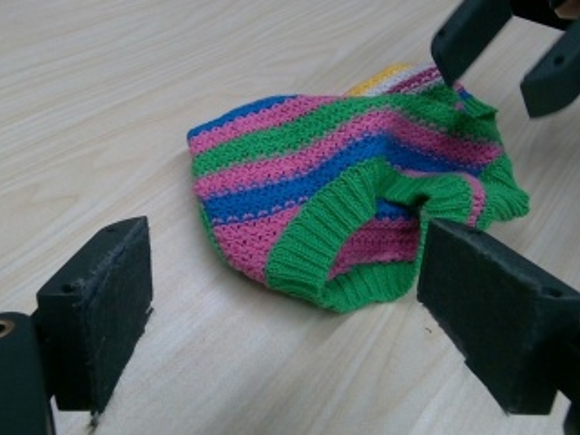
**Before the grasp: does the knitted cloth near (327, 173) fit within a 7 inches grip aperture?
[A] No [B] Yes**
[B] Yes

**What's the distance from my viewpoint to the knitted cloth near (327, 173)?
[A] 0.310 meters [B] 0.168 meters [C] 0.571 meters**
[B] 0.168 meters

